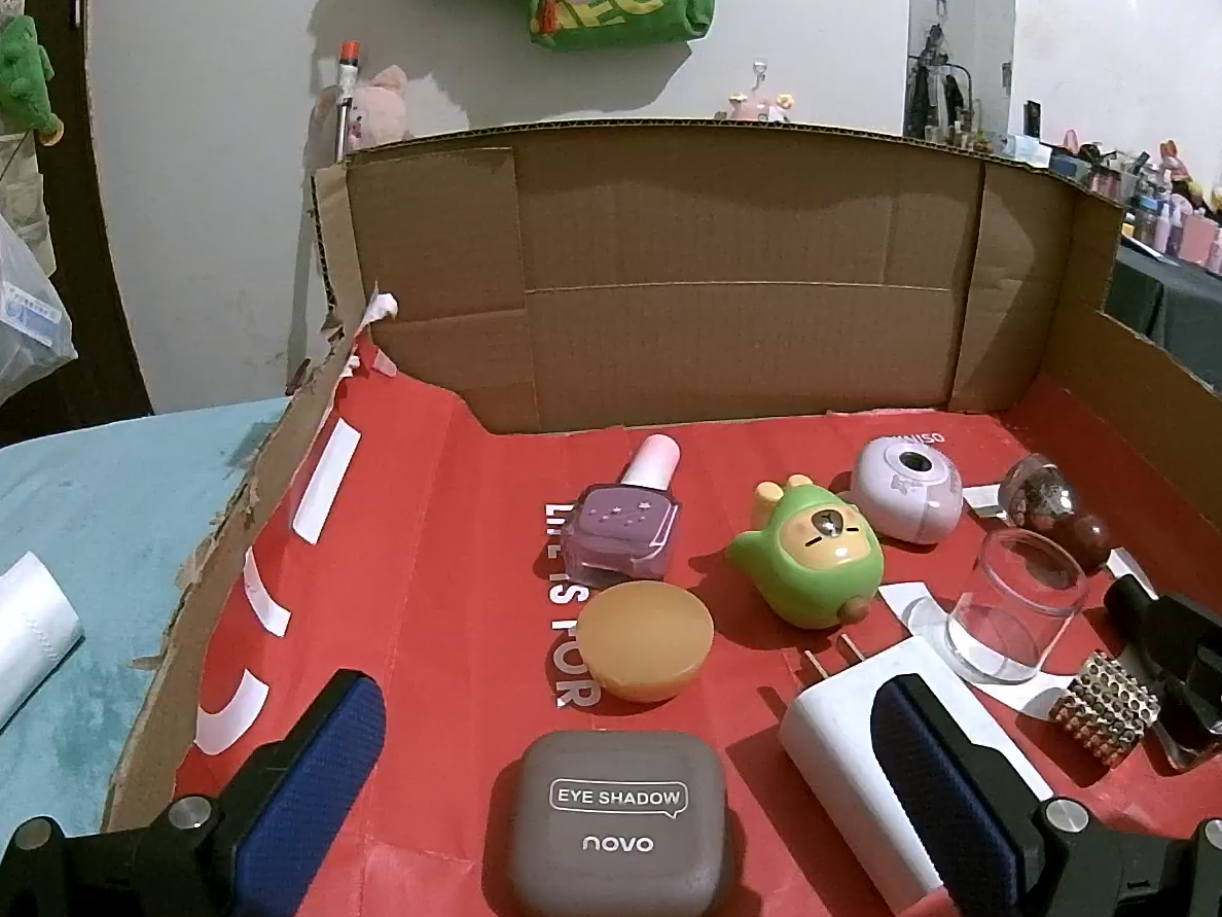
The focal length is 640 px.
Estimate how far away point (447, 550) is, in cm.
20.7
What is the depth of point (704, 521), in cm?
23.4
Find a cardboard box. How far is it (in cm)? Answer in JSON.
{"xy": [575, 275], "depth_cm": 24.9}
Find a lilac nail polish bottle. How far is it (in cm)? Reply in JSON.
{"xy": [620, 526], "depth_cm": 20.4}
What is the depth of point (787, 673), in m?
0.17
